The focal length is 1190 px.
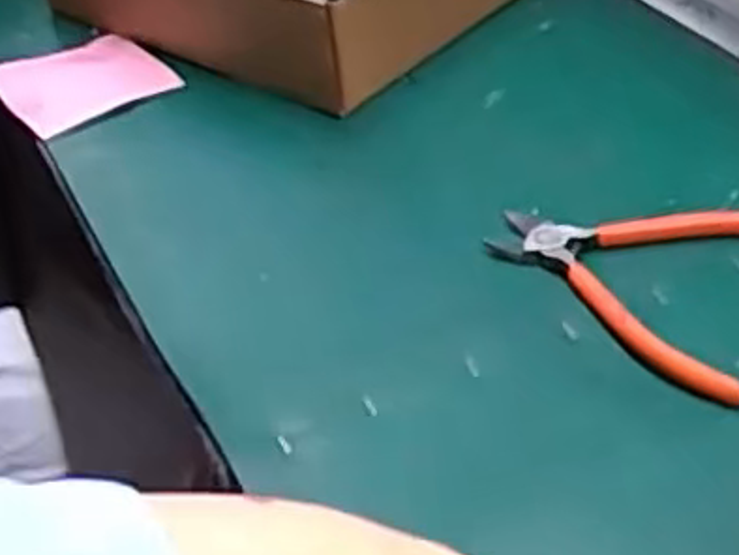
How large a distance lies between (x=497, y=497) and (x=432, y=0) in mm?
357

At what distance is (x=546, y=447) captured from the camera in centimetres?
46.0

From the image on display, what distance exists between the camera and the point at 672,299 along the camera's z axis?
0.51 metres

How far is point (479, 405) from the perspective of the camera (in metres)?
0.48

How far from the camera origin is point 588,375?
18.94 inches

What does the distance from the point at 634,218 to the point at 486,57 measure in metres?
0.18

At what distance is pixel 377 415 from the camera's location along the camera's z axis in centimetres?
48.0

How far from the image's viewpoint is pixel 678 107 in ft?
2.01

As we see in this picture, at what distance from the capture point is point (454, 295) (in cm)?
52.1

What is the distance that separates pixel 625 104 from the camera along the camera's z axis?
617mm

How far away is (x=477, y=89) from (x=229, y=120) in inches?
5.30

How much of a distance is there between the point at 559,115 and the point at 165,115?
21.3cm

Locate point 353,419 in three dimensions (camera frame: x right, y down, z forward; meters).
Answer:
(-0.005, 0.056, 0.481)

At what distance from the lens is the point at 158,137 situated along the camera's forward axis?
25.42 inches

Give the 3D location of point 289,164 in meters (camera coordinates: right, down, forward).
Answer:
(-0.039, -0.058, 0.613)

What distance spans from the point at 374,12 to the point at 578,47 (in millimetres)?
118

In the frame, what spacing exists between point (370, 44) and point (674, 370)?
305mm

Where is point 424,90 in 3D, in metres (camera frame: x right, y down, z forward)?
(0.031, -0.103, 0.657)
